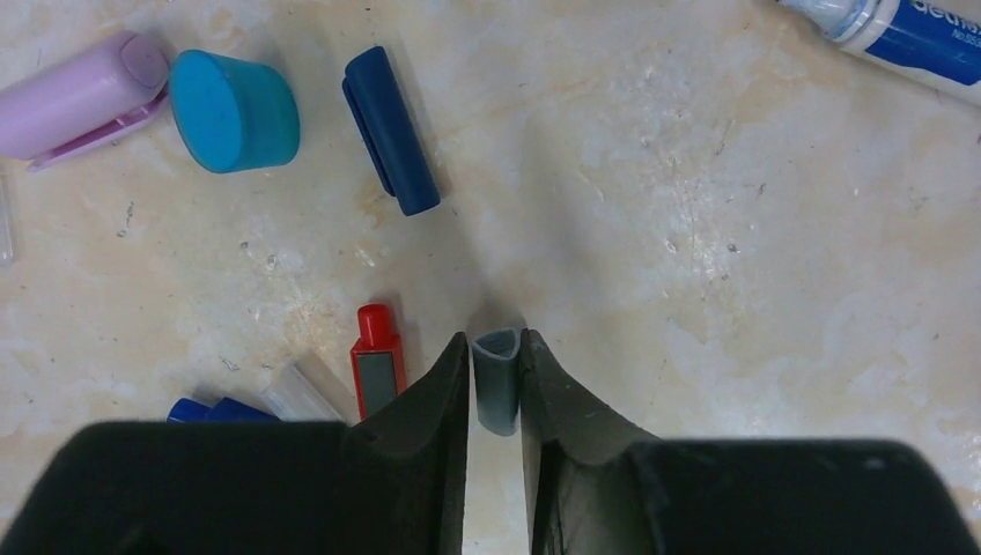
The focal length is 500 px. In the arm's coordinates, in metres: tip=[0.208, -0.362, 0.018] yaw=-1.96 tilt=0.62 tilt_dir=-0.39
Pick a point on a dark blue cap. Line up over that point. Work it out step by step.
Dark blue cap: pixel (392, 130)
Spot straight below the gripper: (498, 342)
Gap right in the image ≈ -0.028 m
Gap up in the image ≈ 0.060 m
Image right, in the arm's axes = (cos(yaw), sin(yaw)) = (cos(-1.96), sin(-1.96)) = (-0.379, -0.925)
Image up, in the arm's axes = (-sin(yaw), cos(yaw)) = (0.925, -0.379)
Move = gap right * image right + gap up * image up = -0.028 * (-0.379, -0.925) + 0.060 * (0.925, -0.379) = (0.066, 0.003) m
Target = tip + move = (0.208, -0.362) + (0.066, 0.003) = (0.274, -0.359) m
Distance to move = sqrt(0.066^2 + 0.003^2) = 0.066 m
Already lined up (within 0.02 m)? 0.066 >= 0.02, so no
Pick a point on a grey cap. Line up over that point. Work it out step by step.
Grey cap: pixel (498, 393)
Spot straight below the gripper: (498, 342)
Gap right in the image ≈ 0.000 m
Gap up in the image ≈ -0.005 m
Image right, in the arm's axes = (cos(yaw), sin(yaw)) = (cos(-1.96), sin(-1.96)) = (-0.379, -0.925)
Image up, in the arm's axes = (-sin(yaw), cos(yaw)) = (0.925, -0.379)
Move = gap right * image right + gap up * image up = 0.000 * (-0.379, -0.925) + (-0.005) * (0.925, -0.379) = (-0.005, 0.002) m
Target = tip + move = (0.208, -0.362) + (-0.005, 0.002) = (0.203, -0.360) m
Distance to move = sqrt((-0.005)^2 + 0.002^2) = 0.005 m
Already lined up (within 0.02 m)? 0.005 < 0.02, so yes
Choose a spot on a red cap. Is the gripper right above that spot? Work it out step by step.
Red cap: pixel (375, 368)
Spot straight below the gripper: (498, 342)
Gap right in the image ≈ -0.035 m
Gap up in the image ≈ -0.006 m
Image right, in the arm's axes = (cos(yaw), sin(yaw)) = (cos(-1.96), sin(-1.96)) = (-0.379, -0.925)
Image up, in the arm's axes = (-sin(yaw), cos(yaw)) = (0.925, -0.379)
Move = gap right * image right + gap up * image up = -0.035 * (-0.379, -0.925) + (-0.006) * (0.925, -0.379) = (0.008, 0.035) m
Target = tip + move = (0.208, -0.362) + (0.008, 0.035) = (0.216, -0.327) m
Distance to move = sqrt(0.008^2 + 0.035^2) = 0.036 m
Lined up (within 0.02 m)? 0.036 >= 0.02, so no
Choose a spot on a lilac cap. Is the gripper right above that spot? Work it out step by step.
Lilac cap: pixel (74, 98)
Spot straight below the gripper: (498, 342)
Gap right in the image ≈ -0.100 m
Gap up in the image ≈ 0.066 m
Image right, in the arm's axes = (cos(yaw), sin(yaw)) = (cos(-1.96), sin(-1.96)) = (-0.379, -0.925)
Image up, in the arm's axes = (-sin(yaw), cos(yaw)) = (0.925, -0.379)
Move = gap right * image right + gap up * image up = -0.100 * (-0.379, -0.925) + 0.066 * (0.925, -0.379) = (0.099, 0.067) m
Target = tip + move = (0.208, -0.362) + (0.099, 0.067) = (0.307, -0.295) m
Distance to move = sqrt(0.099^2 + 0.067^2) = 0.120 m
Lined up (within 0.02 m)? 0.120 >= 0.02, so no
